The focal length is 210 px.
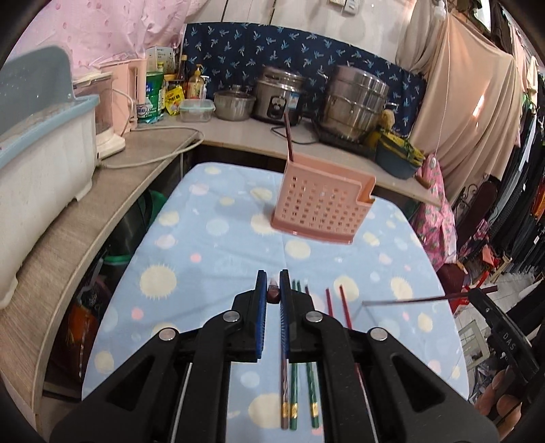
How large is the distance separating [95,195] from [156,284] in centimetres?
21.5

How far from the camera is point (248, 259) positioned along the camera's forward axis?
35.4 cm

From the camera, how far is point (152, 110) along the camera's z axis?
621 millimetres

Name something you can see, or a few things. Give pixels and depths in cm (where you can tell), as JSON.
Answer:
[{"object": "pink perforated utensil holder", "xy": [324, 204], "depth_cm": 37.7}, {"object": "blue dotted tablecloth", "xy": [211, 259], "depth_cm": 33.6}, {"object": "counter", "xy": [238, 140], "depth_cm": 66.3}, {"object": "white dish rack", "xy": [44, 153]}, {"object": "dark red chopstick", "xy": [273, 295], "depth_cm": 11.6}]

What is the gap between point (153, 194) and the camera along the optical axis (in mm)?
661

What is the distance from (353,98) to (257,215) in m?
0.648

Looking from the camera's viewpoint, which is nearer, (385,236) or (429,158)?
(385,236)

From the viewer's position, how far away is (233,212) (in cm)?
43.7

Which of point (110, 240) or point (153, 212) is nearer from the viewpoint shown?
point (110, 240)

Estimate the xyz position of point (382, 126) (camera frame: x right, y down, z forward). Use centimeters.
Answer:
(56.1, -48.5, 89.3)

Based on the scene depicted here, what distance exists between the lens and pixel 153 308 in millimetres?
245

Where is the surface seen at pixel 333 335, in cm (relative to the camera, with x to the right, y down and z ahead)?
(2.3, 4.3, 6.7)

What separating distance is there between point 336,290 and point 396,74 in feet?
4.136

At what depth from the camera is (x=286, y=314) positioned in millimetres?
85

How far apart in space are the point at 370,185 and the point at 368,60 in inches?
38.50

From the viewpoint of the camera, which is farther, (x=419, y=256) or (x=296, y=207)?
(x=419, y=256)

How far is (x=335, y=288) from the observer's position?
341 mm

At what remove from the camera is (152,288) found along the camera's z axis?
0.874 feet
